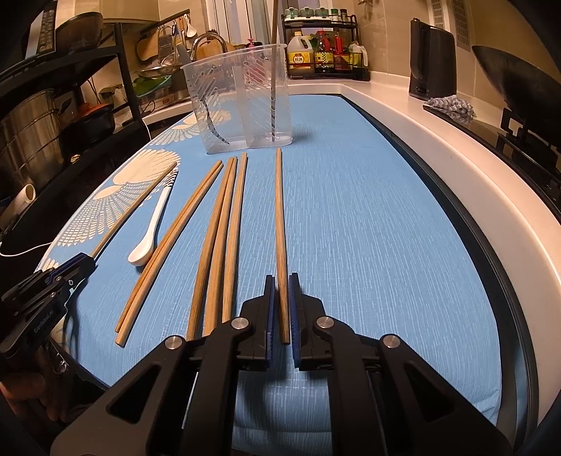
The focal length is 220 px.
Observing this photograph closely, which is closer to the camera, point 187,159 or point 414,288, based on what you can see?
point 414,288

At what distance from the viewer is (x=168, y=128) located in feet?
1.497

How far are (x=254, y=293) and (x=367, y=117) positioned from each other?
17.15 inches

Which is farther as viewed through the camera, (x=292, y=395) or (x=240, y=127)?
(x=240, y=127)

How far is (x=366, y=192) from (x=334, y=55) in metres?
1.061

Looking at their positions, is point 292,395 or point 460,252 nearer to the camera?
point 292,395

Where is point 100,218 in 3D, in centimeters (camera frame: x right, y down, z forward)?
(-24.3, -1.5, 21.5)

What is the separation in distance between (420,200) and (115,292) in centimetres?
28.3

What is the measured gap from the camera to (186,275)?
137 millimetres

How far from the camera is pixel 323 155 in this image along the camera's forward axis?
257 millimetres

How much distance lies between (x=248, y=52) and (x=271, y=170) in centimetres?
16.8

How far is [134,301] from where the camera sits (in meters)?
0.118

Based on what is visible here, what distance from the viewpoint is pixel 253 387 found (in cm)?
8.4

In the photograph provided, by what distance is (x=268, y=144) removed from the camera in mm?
299

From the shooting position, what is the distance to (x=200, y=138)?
1.266 ft

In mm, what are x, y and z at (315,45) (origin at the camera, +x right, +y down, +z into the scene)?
(178, -920, 772)

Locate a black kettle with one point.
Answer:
(433,63)

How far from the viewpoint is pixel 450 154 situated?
0.147m
